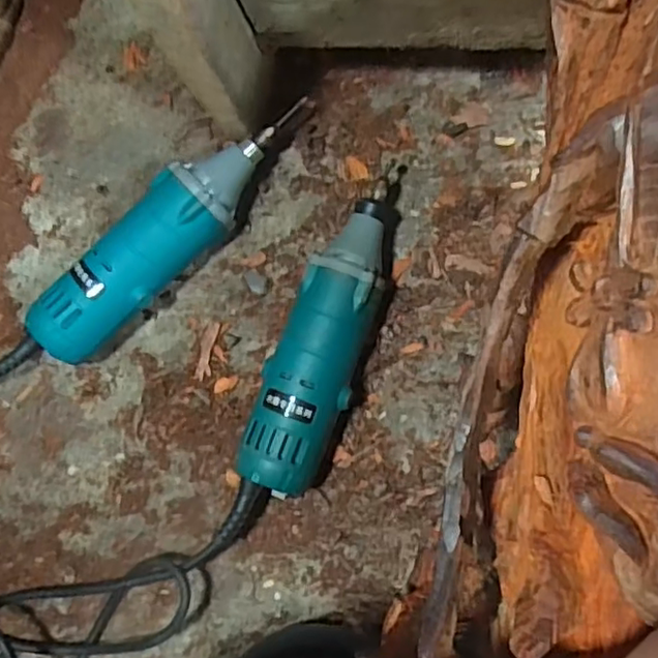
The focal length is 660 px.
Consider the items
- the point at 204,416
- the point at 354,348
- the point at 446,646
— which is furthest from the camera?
the point at 204,416

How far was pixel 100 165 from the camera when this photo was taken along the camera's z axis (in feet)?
1.61

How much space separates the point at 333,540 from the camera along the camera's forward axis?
17.65 inches

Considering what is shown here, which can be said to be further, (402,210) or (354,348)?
(402,210)

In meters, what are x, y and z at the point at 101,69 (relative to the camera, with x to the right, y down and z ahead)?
(-0.170, -0.195, 0.496)

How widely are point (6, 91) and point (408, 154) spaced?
0.31 m

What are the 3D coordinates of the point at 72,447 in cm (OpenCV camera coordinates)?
(-18.2, 8.4, 47.1)

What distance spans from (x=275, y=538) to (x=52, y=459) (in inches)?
6.65

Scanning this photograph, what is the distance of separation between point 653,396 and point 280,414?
0.818 feet

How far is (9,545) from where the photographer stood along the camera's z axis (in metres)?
0.47

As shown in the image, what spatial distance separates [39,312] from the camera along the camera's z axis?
430mm

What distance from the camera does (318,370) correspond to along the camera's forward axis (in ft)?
1.34

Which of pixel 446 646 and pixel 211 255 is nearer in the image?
pixel 446 646

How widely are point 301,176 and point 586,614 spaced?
0.34 meters

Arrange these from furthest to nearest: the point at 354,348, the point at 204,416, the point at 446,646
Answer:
the point at 204,416 → the point at 354,348 → the point at 446,646

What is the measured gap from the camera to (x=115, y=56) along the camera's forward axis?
1.628ft

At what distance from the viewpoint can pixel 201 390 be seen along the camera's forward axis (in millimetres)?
463

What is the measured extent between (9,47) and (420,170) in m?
0.33

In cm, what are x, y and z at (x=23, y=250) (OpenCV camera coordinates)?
(-22.6, -5.8, 48.8)

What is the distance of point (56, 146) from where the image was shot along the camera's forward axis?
495mm

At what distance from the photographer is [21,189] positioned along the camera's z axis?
1.606 ft
